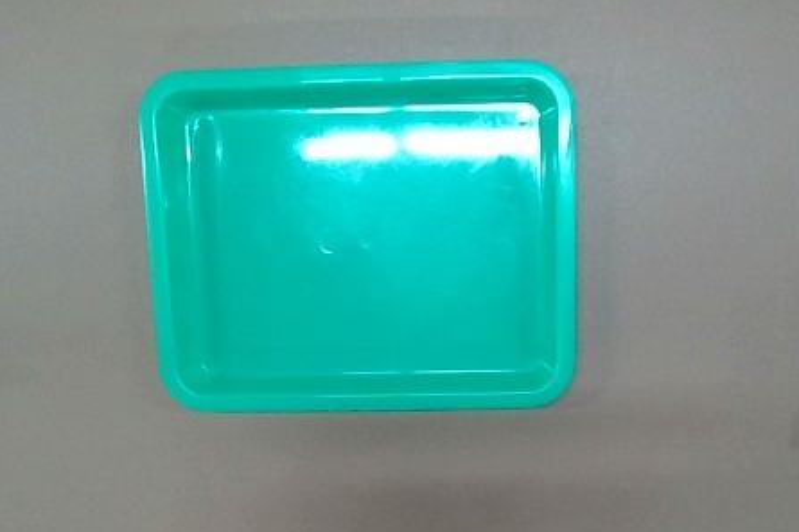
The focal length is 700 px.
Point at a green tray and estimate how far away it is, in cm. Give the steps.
Location: (363, 236)
Edges: (150, 243), (575, 232)
Size in pixels = √((575 - 150)² + (243 - 232)²) = 425 px
Actual size ≈ 32.9 cm
Depth = focal length · actual size / size in pixels = 700 · 32.9 / 425 = 54.2 cm
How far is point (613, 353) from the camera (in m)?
0.57
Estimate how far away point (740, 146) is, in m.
0.55
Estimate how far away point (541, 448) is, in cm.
58.6
